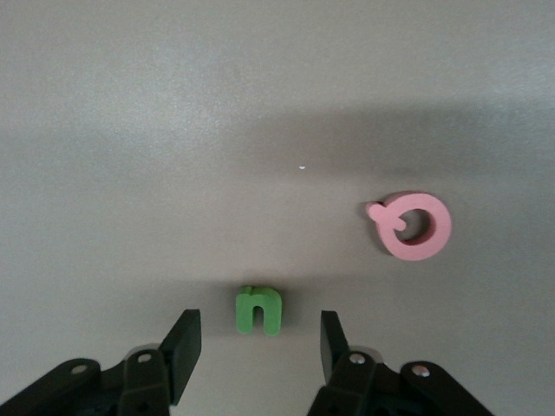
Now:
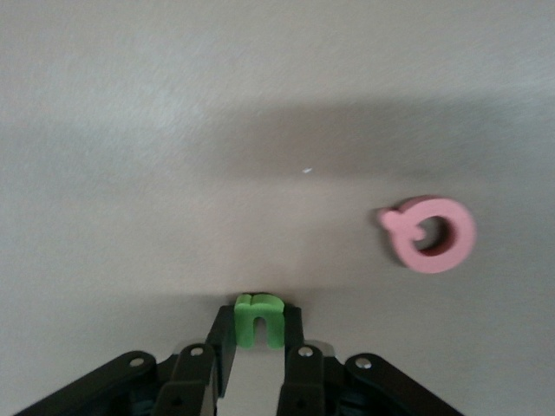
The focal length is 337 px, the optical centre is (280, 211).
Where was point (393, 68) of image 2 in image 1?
[378, 77]
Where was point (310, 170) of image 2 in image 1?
[304, 167]
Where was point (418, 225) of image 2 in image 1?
[401, 217]
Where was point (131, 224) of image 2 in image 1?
[147, 213]
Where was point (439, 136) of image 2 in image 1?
[420, 138]
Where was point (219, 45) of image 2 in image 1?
[226, 57]
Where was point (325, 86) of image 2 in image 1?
[318, 93]
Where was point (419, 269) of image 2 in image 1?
[401, 257]
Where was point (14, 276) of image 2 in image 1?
[45, 259]
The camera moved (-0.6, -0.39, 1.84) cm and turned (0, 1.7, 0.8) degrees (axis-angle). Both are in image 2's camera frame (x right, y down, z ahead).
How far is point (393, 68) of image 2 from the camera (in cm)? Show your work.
Match in image 1: (378, 77)
Lens distortion: small
With the camera's turn undone = (378, 77) rotated by (0, -1.7, -0.8) degrees = (365, 77)
Disparity in x = 365 - 393 = -28 px
Pixels from centre = 365 - 280 = 85 px
Depth = (focal length * move right - pixels from centre * move ahead) / disparity = (337 * (-0.6) - 85 * 1.84) / (-28) = (-202.2 - 156.4) / (-28) = -358.6 / (-28) = 12.8 cm
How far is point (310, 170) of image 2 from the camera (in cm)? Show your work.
Match in image 1: (304, 167)
Lens distortion: small
With the camera's turn undone = (304, 167) rotated by (0, -1.7, -0.8) degrees = (293, 167)
Disparity in x = 293 - 310 = -17 px
Pixels from centre = 293 - 280 = 13 px
Depth = (focal length * move right - pixels from centre * move ahead) / disparity = (337 * (-0.6) - 13 * 1.84) / (-17) = (-202.2 - 23.92) / (-17) = -226.12 / (-17) = 13.3 cm
